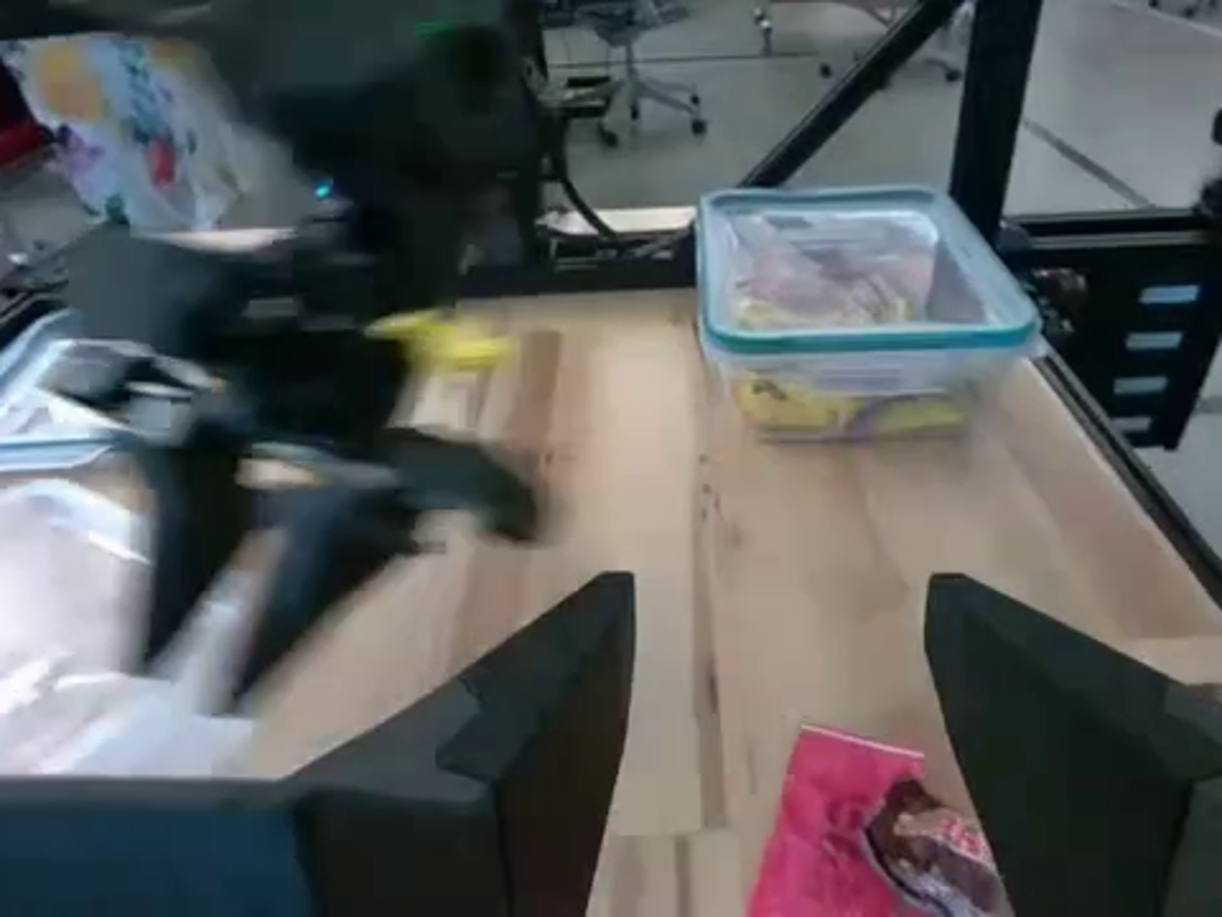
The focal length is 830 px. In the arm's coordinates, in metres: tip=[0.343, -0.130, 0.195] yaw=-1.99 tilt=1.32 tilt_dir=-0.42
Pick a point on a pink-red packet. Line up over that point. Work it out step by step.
Pink-red packet: at (866, 829)
Going straight down, the gripper lands: below the image
Offset right in the image ~ 0.044 m
Offset up in the image ~ 0.088 m
Image right, in the arm's axes = (cos(yaw), sin(yaw)) = (cos(-1.99), sin(-1.99)) = (-0.407, -0.913)
Image up, in the arm's axes = (-sin(yaw), cos(yaw)) = (0.913, -0.407)
Move = offset right * image right + offset up * image up = 0.044 * (-0.407, -0.913) + 0.088 * (0.913, -0.407) = (0.062, -0.076) m
Target = tip + move = (0.343, -0.130) + (0.062, -0.076) = (0.405, -0.206) m
Length of the move = sqrt(0.062**2 + (-0.076)**2) = 0.098 m
Already lined up (within 0.02 m)? 0.098 >= 0.02, so no
